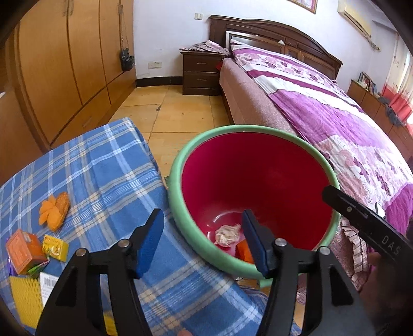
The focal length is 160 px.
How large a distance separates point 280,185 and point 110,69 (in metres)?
1.552

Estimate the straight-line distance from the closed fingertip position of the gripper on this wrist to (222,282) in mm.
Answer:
83

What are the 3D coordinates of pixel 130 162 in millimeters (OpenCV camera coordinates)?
(-116, -13, 232)

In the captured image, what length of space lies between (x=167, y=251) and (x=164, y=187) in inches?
3.41

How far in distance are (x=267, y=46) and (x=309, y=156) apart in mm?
1901

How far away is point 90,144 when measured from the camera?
254 mm

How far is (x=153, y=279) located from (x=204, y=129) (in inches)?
47.41

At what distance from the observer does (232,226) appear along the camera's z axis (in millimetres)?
368

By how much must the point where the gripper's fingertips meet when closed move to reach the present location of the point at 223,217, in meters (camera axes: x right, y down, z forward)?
(0.049, 0.083, 0.259)

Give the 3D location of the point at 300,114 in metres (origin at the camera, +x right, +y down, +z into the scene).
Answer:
(0.382, -0.225, 0.519)

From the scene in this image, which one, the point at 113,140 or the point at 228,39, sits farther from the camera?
the point at 228,39

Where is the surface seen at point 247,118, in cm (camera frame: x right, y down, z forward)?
(23.4, -28.6, 81.0)

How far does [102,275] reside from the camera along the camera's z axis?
12.1 centimetres

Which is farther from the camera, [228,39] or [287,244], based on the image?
[228,39]

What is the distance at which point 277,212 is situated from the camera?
331 mm

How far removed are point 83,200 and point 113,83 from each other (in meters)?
1.454

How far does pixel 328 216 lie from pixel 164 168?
2.977ft

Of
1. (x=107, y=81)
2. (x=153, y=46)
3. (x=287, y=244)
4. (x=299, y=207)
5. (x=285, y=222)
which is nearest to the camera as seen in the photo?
(x=287, y=244)

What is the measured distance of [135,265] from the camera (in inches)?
2.43

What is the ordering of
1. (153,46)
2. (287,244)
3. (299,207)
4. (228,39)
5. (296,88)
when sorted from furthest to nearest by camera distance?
(153,46) > (228,39) > (296,88) > (299,207) > (287,244)

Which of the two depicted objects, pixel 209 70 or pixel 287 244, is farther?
pixel 209 70

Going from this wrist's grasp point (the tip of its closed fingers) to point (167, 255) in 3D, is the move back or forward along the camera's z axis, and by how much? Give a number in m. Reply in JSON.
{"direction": "forward", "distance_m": 0.019}

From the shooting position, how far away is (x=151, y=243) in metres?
0.087

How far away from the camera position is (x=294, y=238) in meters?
0.238

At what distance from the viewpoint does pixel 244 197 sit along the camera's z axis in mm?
381

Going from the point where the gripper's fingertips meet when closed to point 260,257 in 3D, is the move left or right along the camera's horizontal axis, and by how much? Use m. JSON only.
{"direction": "right", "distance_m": 0.030}

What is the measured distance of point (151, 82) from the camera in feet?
5.800
